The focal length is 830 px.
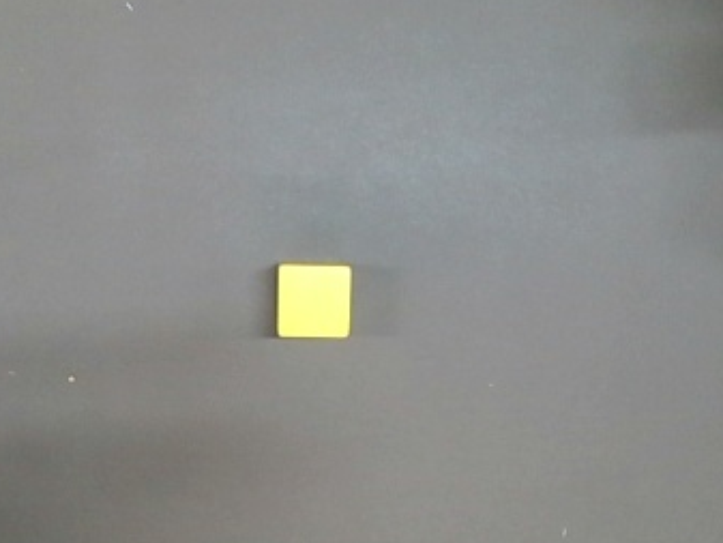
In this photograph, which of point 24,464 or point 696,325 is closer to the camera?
point 24,464

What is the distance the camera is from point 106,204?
0.596 meters

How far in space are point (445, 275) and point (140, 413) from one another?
0.249 meters

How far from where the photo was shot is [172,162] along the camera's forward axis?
0.599 m

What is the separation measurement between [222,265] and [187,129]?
10.1 centimetres

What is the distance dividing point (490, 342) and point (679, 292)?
0.146m

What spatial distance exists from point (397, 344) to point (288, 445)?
11.2 cm

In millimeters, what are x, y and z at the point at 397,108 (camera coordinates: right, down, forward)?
(25, -118, 613)

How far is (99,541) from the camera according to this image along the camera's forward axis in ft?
1.999

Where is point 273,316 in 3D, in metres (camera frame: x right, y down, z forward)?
(-0.066, 0.034, 0.612)

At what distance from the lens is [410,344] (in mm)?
623

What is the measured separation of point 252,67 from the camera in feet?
1.971

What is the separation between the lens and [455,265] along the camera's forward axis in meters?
0.623

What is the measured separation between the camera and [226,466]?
61.5cm

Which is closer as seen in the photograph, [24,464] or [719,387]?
[24,464]

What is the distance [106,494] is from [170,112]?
0.289m

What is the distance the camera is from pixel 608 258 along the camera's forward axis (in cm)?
63.4

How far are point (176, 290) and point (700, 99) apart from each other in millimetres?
409

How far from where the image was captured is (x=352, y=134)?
61.1 cm

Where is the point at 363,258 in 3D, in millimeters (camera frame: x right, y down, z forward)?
(0, -9, 617)
